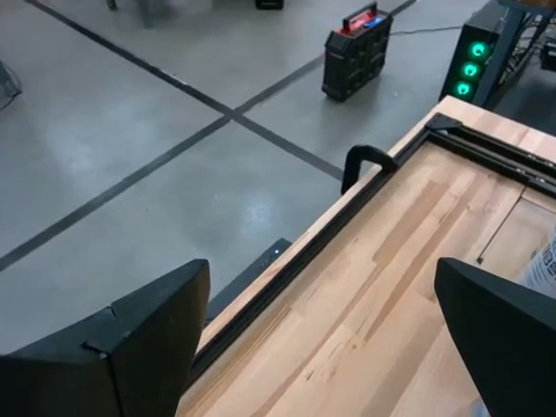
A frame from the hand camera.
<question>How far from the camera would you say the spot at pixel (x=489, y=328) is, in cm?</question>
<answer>About 8.1 cm</answer>
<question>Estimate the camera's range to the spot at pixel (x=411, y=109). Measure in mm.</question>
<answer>About 2274 mm</answer>
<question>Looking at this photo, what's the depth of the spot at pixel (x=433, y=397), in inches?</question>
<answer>About 12.8 in</answer>
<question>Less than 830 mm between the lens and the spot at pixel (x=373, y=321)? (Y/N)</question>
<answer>Y</answer>
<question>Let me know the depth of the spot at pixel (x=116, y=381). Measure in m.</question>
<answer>About 0.061 m</answer>
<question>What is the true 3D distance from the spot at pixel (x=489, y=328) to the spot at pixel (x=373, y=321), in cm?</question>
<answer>About 47.3 cm</answer>
